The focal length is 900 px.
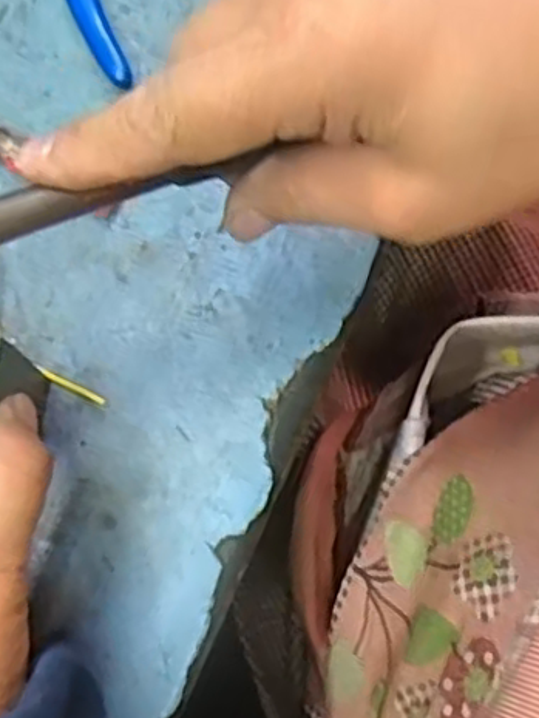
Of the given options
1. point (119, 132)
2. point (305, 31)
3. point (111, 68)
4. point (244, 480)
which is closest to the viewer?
point (305, 31)

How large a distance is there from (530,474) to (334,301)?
0.095m

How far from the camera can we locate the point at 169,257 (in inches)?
13.38

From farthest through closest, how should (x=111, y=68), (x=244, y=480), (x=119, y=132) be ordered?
(x=111, y=68)
(x=244, y=480)
(x=119, y=132)

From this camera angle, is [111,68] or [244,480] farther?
[111,68]

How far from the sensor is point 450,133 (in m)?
0.201

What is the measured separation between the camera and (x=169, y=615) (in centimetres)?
30.6

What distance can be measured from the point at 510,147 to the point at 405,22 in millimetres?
37

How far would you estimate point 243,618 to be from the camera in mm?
537

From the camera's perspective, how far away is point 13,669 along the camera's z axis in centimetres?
24.0

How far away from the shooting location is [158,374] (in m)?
0.328

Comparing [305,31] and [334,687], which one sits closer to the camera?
[305,31]

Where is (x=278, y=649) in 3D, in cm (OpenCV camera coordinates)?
(0.5, 16.5, 51.5)

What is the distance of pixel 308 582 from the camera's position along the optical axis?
1.445ft

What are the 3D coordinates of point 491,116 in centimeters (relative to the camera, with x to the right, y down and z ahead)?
(5.0, -5.4, 19.9)

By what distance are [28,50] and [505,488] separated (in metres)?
0.256

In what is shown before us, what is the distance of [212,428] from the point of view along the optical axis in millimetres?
320

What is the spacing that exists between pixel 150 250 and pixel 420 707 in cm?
19.2

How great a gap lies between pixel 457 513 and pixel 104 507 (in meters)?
0.129

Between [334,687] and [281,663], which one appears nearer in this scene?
[334,687]

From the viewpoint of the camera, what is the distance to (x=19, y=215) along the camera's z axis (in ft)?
0.778

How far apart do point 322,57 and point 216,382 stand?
15.4cm

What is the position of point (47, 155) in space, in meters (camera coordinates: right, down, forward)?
(-0.058, -0.053, 0.233)
